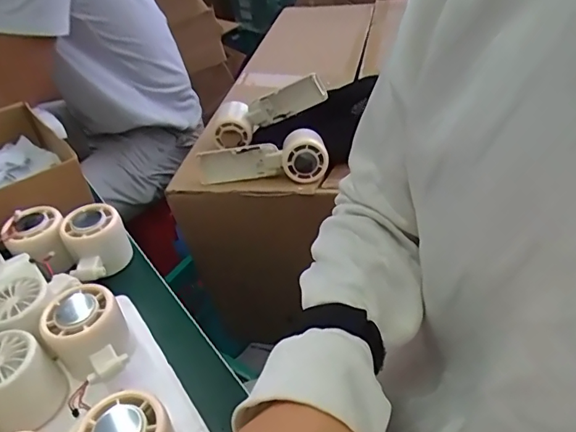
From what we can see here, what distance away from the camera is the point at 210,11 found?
1.53m

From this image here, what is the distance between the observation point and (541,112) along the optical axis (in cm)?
21.0

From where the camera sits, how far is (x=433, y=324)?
0.35 metres

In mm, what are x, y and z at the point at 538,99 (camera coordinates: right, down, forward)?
(110, -51, 211)

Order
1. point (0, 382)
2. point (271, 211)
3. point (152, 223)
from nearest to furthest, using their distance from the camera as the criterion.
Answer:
point (0, 382) < point (271, 211) < point (152, 223)

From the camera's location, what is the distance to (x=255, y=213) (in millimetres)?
638

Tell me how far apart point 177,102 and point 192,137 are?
82 mm

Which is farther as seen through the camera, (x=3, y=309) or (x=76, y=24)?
(x=76, y=24)

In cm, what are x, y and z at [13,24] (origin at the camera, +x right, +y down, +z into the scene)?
(-37.5, -26.1, 65.6)

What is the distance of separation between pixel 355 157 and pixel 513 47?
7.16 inches

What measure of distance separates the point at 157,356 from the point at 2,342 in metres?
0.11

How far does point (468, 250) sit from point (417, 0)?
0.15m

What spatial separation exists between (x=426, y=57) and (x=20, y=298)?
34.9 centimetres

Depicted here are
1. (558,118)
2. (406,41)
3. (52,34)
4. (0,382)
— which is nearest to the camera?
(558,118)

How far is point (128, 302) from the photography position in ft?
1.44

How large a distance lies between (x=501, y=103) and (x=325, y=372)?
6.70 inches

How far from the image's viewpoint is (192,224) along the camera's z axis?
2.227 ft

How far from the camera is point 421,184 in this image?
1.009 feet

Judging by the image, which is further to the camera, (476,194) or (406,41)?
(406,41)

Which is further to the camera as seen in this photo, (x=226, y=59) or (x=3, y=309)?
(x=226, y=59)

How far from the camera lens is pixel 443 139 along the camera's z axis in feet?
0.90

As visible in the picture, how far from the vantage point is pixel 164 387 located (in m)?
0.37

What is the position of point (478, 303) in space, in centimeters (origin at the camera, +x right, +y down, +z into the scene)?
(11.1, 5.1, 28.0)
